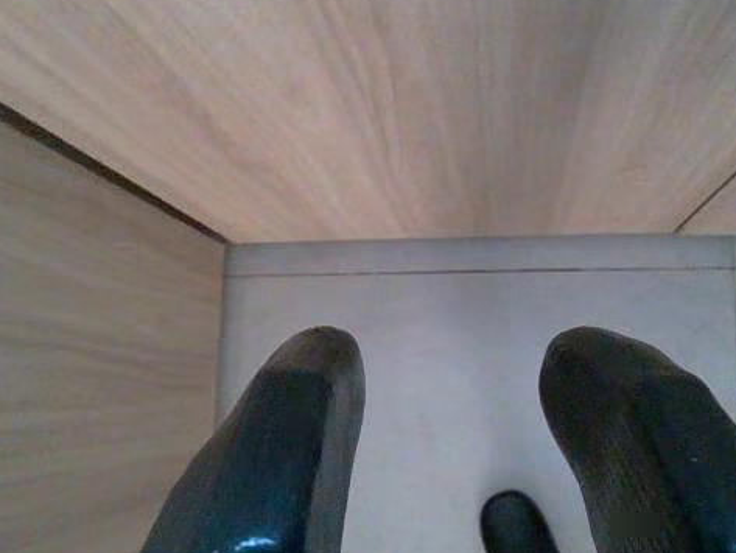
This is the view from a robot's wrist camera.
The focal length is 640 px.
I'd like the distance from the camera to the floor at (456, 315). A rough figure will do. 69 cm
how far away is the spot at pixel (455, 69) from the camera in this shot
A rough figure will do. 34 cm
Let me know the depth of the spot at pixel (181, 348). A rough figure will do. 62 cm
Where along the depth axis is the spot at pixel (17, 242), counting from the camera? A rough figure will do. 42 cm
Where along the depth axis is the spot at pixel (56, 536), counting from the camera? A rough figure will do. 45 cm
